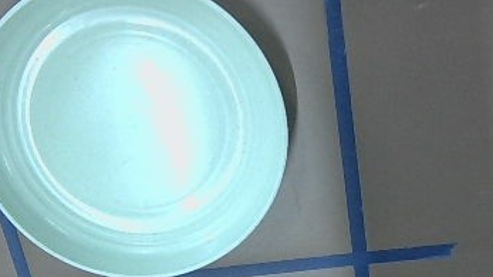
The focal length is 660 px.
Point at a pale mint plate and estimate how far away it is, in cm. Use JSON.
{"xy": [127, 118], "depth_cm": 41.8}
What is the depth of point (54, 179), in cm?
43.5
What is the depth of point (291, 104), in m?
0.41
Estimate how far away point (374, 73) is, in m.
0.40
